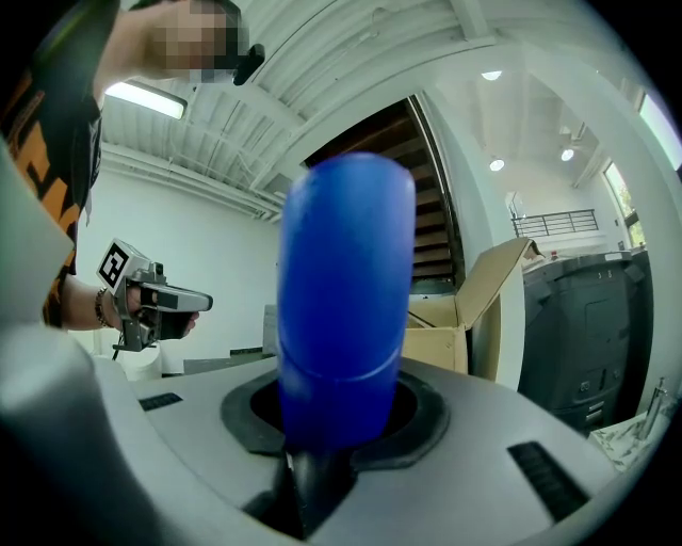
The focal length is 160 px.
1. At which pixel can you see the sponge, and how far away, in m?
sponge not found
